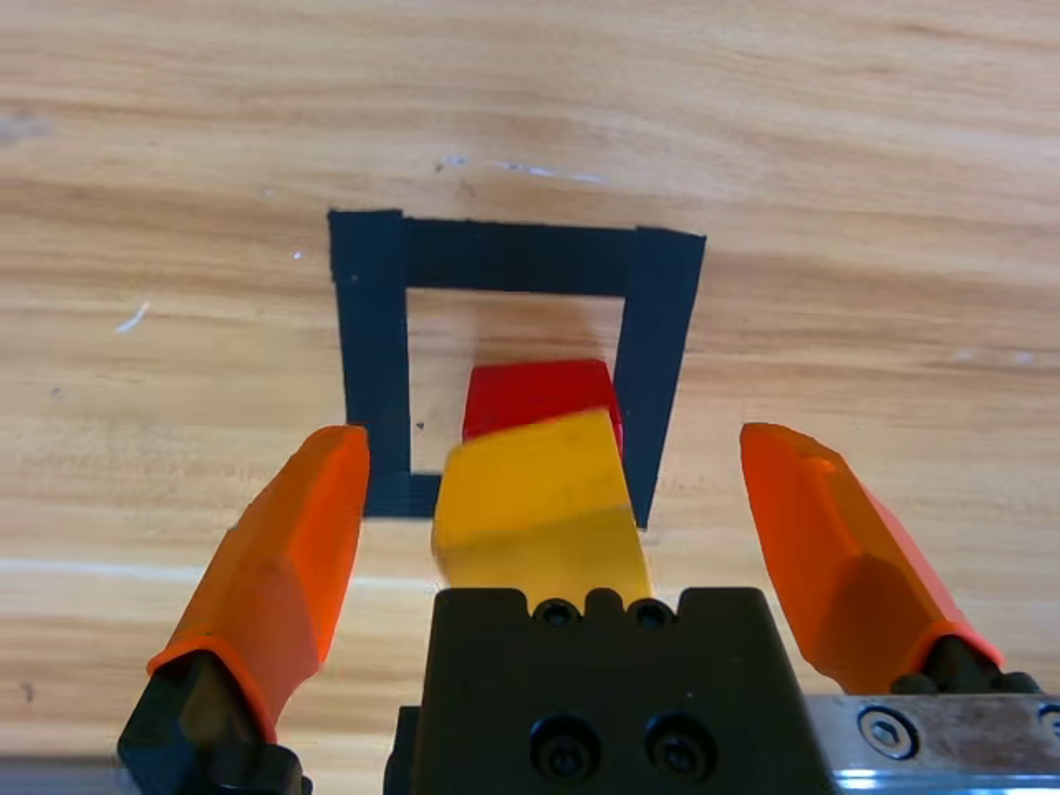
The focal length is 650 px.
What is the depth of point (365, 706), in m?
0.270
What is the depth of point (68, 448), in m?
0.207
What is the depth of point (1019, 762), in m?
0.072
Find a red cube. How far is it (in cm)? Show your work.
Location: (520, 393)
Endpoints: (467, 394), (619, 407)
Span in the image = √((619 − 467)² + (407 − 394)²) = 153 px
Actual span ≈ 4.2 cm
Depth = focal length × actual span / span in the image = 650 × 4.2 / 153 = 17.8 cm
